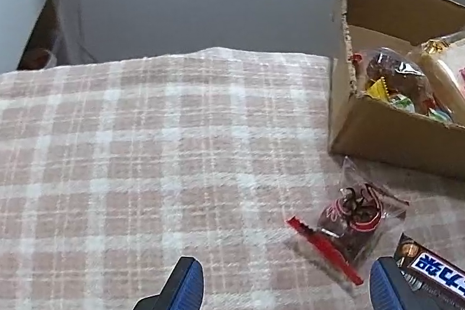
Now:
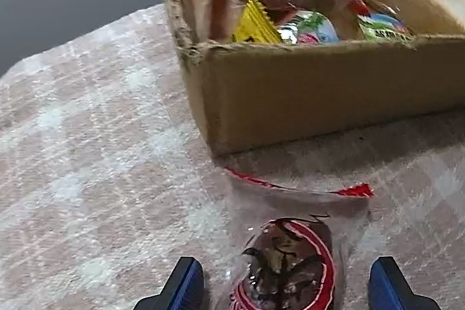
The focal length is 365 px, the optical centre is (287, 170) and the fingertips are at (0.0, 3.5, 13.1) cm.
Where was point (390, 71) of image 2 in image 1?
[434, 140]
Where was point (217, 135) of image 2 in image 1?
[339, 139]
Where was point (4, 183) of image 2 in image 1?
[197, 112]
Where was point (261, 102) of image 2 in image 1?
[372, 129]
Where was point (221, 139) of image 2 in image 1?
[340, 143]
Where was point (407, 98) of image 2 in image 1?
[440, 159]
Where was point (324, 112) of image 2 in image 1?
[396, 148]
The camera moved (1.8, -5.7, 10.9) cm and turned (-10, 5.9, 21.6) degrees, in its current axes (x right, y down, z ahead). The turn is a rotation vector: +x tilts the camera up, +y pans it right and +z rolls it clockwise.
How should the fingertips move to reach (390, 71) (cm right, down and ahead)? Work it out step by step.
Same point in image 1: (434, 140)
Lens distortion: too large to triangulate
Depth ≈ 11.1 cm
Right of the camera ≈ 3.3 cm
Down from the camera ≈ -3.2 cm
From the fingertips = (right, down, depth) - fingertips = (3.3, -3.2, 11.1) - (0.0, 3.5, 13.1) = (3.3, -6.7, -2.0) cm
Would closing now pinch that exact spot? no
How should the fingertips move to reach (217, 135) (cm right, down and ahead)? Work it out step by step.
Same point in image 1: (339, 139)
Lens distortion: small
Corrected for the turn = (339, 139) rotated by (10, -5.9, -21.6) degrees = (275, 65)
Disparity in y = 65 - 135 = -70 px
Pixels from centre = 65 - 170 = -105 px
Depth = (focal length × move down - pixels from centre × move ahead) / disparity = (365 × (-5.7) - (-105) × 10.9) / (-70) = (-2080.5 - (-1144.5)) / (-70) = -936 / (-70) = 13.4 cm
Right of the camera = (x - centre x) × depth / focal length = (217 - 287) × 13.4 / 365 = -2.6 cm
Down from the camera = (y - centre y) × depth / focal length = (135 - 170) × 13.4 / 365 = -1.3 cm
From the fingertips = (right, down, depth) - fingertips = (-2.6, -1.3, 13.4) - (0.0, 3.5, 13.1) = (-2.6, -4.8, 0.3) cm
Would closing now pinch that exact spot? no
